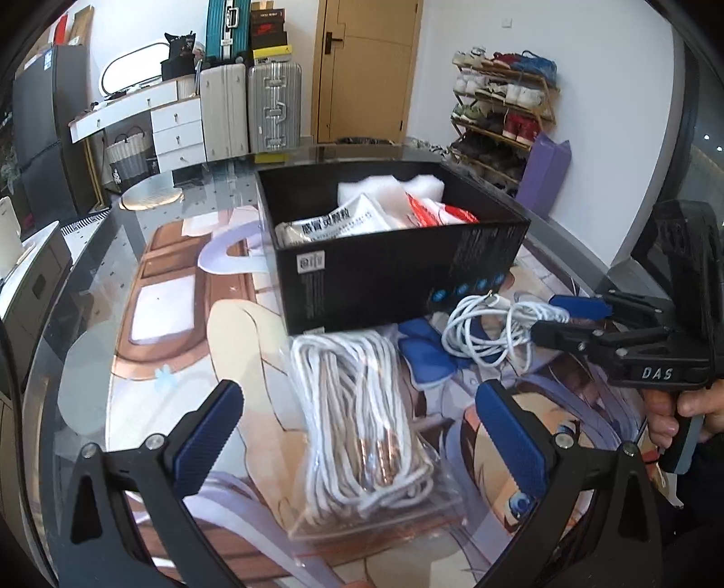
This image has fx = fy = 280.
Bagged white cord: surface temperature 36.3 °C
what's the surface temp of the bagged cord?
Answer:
The bagged white cord's surface temperature is 36.3 °C.
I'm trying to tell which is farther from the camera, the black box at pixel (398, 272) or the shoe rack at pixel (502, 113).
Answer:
the shoe rack
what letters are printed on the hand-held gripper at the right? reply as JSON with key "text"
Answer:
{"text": "DAS"}
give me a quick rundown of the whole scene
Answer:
A glass table with a cartoon-print mat holds an open black box of packets and a clear bag of white cord. A hand at the right is holding a black gripper by a second bundle of white cord. Behind the table are suitcases, a white desk with drawers, a wooden door and a rack of shoes.
